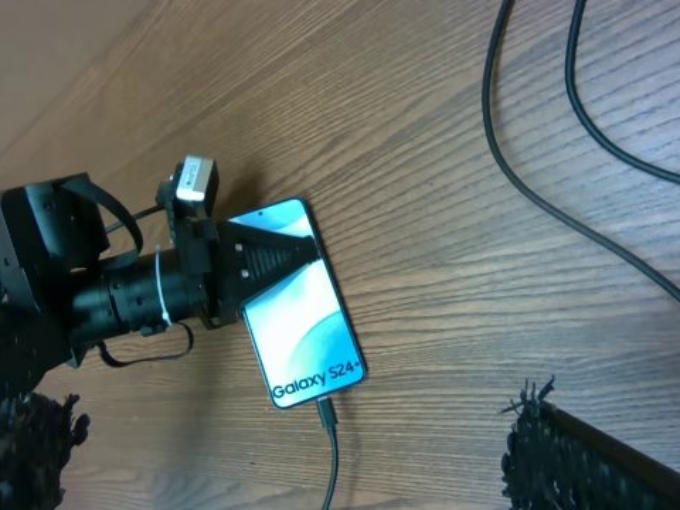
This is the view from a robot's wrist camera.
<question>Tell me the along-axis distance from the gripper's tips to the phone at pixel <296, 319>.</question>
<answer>About 0.247 m.</answer>
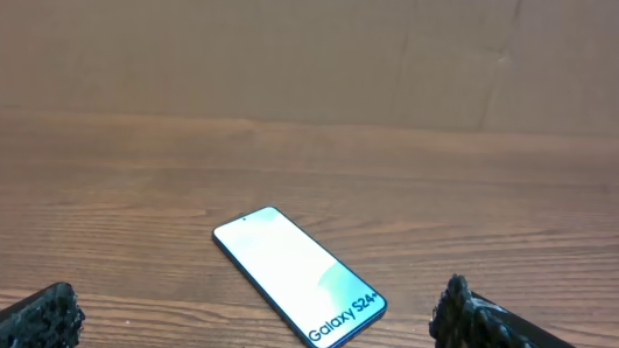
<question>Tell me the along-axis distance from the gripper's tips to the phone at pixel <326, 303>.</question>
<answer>About 0.149 m.</answer>
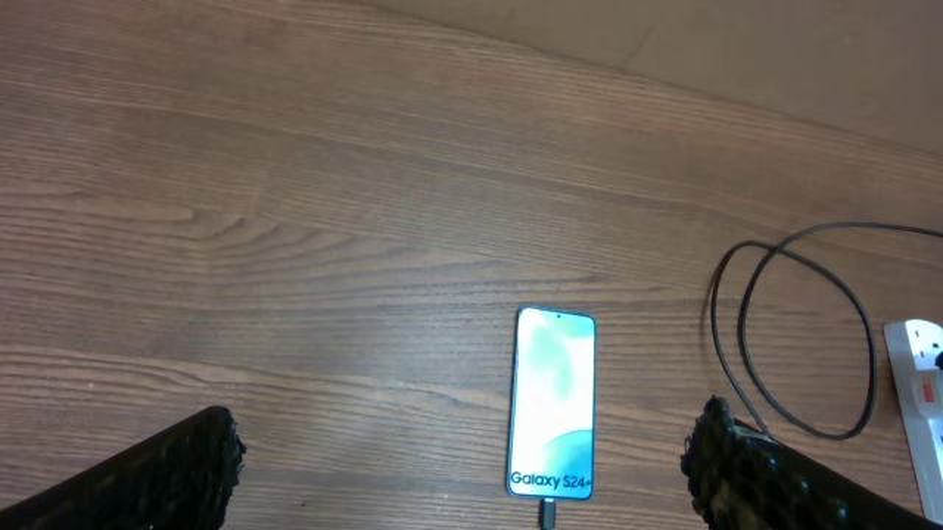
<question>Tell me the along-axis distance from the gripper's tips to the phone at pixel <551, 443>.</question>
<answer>About 0.228 m.</answer>
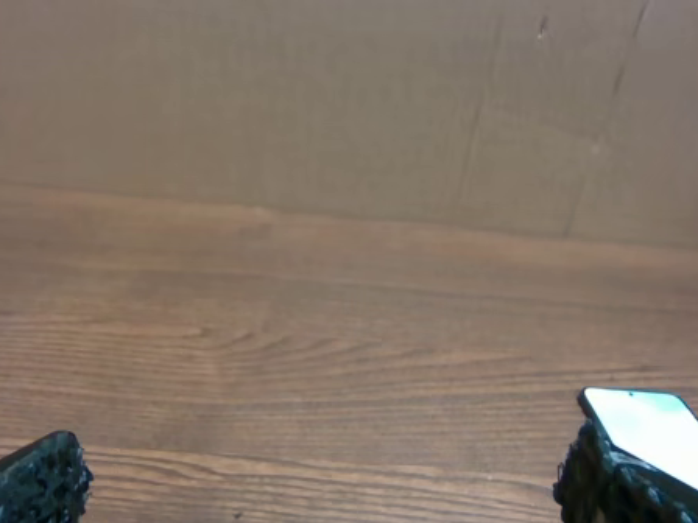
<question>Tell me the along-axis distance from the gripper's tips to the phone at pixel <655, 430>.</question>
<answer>About 0.191 m.</answer>
